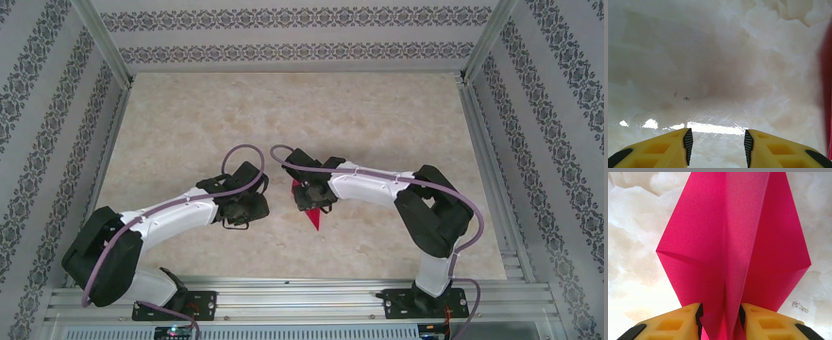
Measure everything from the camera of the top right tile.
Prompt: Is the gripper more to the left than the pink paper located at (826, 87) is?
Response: Yes.

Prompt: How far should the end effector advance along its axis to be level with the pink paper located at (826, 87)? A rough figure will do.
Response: 0.07 m.

